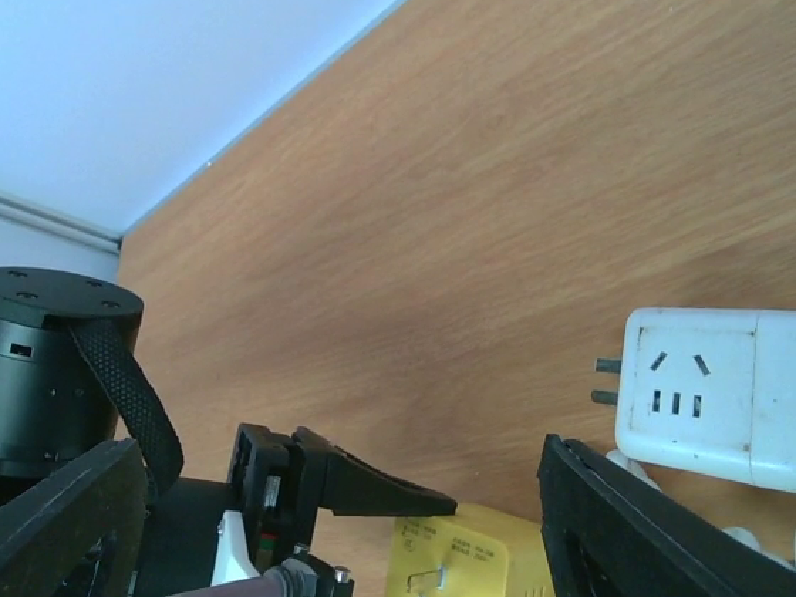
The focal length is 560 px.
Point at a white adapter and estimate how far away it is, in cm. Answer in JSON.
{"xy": [704, 391], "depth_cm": 18.6}
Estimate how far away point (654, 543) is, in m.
0.06
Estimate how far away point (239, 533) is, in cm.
19.9
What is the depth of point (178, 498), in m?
0.21
